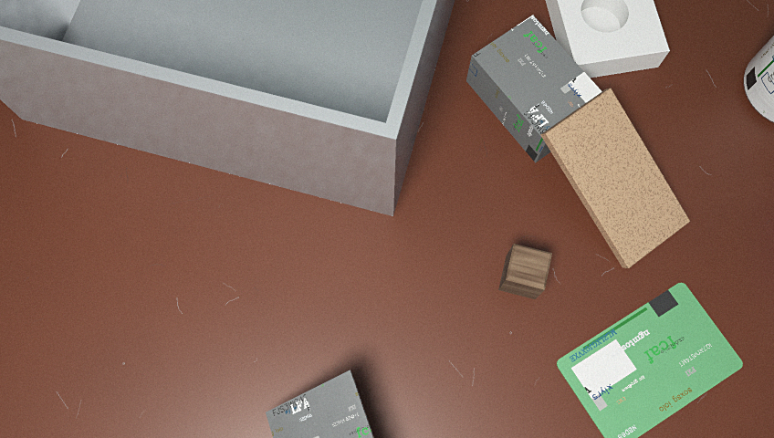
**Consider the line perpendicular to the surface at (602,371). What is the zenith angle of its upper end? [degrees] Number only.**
0

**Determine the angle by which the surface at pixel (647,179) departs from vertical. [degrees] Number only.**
68

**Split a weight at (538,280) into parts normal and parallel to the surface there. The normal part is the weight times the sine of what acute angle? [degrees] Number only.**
89

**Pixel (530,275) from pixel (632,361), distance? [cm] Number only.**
7.5

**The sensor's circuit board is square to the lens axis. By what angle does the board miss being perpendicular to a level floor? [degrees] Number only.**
73

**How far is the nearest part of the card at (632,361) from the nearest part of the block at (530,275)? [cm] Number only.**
3.3

